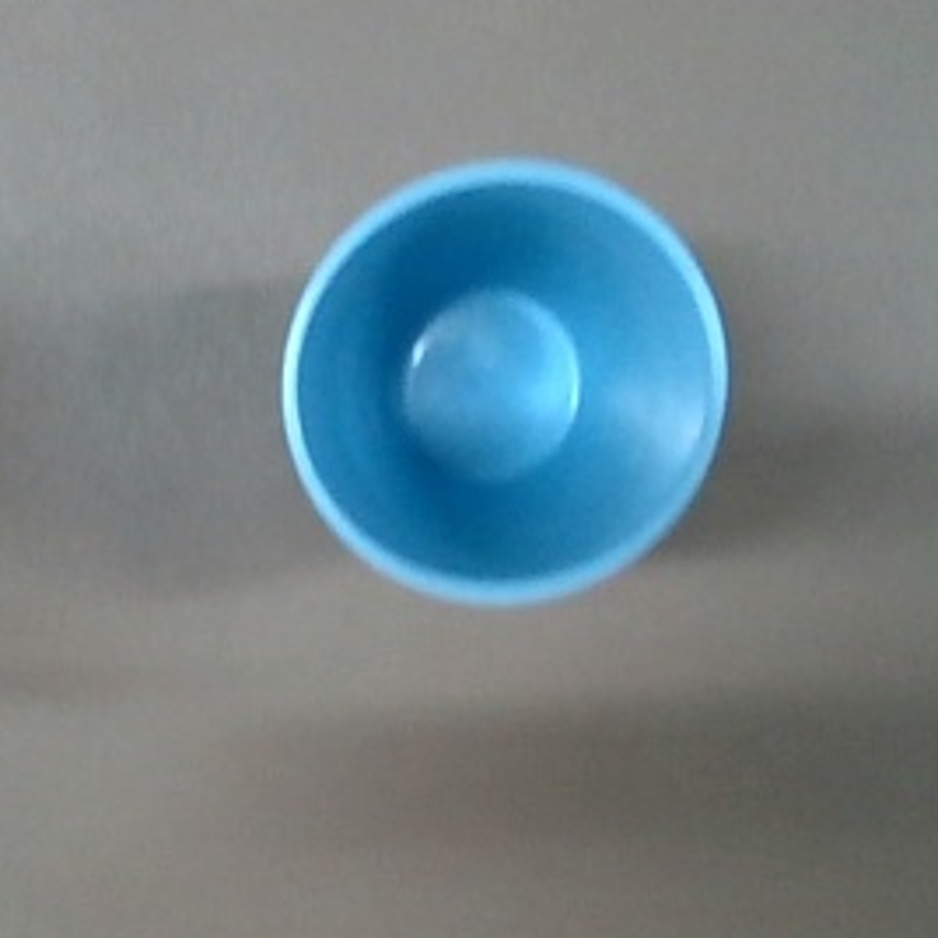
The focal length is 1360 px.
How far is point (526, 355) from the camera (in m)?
0.342
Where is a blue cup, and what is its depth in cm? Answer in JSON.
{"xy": [505, 358], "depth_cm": 34.2}
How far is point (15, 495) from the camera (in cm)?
36.2
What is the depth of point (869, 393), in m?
0.335
